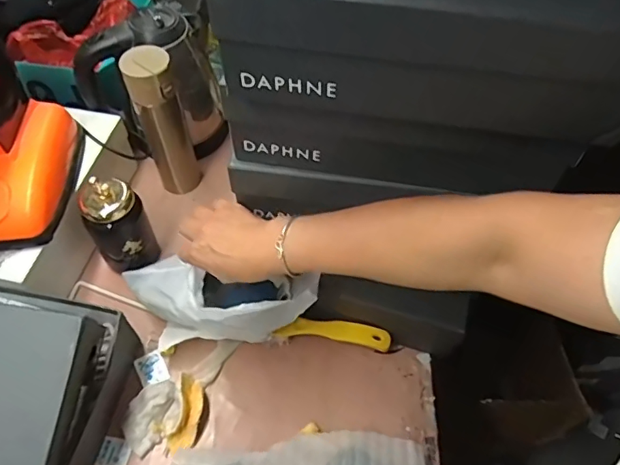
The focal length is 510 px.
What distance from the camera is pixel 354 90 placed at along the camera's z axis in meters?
0.37

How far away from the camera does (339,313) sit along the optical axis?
26.03 inches

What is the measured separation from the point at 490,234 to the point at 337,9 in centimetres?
18.4

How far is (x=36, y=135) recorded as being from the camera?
65.5 centimetres

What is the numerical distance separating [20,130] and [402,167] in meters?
0.50

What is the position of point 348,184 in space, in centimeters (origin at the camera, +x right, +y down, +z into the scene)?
(3.7, -4.6, 48.3)

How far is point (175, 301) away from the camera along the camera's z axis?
1.894ft

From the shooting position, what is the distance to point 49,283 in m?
0.71

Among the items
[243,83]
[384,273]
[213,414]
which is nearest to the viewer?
[243,83]

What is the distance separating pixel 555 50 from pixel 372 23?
4.48 inches

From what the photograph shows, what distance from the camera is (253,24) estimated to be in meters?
0.34

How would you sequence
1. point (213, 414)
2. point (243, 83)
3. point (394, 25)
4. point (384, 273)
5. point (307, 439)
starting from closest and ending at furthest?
point (394, 25) < point (243, 83) < point (384, 273) < point (307, 439) < point (213, 414)

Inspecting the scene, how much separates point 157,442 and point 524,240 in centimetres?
49.3

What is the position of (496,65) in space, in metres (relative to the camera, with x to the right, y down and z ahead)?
(0.120, -0.107, 0.326)

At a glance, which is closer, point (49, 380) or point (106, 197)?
point (49, 380)

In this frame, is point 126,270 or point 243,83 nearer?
point 243,83

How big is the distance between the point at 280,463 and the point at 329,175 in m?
0.30

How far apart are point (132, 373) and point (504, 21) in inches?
23.05

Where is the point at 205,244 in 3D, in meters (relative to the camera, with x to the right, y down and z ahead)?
(-0.104, 0.012, 0.505)

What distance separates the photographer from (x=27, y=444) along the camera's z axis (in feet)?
1.59

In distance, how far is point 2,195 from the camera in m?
0.61

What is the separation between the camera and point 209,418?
2.110 feet

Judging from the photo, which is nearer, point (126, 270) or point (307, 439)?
point (307, 439)
